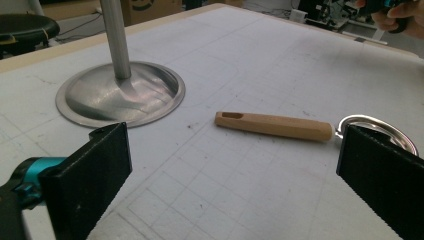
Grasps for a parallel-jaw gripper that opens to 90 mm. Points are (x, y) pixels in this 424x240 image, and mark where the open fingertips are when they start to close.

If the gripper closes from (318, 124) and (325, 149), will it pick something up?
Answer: No

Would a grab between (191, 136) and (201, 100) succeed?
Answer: No

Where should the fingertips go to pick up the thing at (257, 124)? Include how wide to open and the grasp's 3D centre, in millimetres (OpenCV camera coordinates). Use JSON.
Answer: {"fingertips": [[271, 112], [285, 153]], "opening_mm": 64, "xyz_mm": [70, 11, 233]}

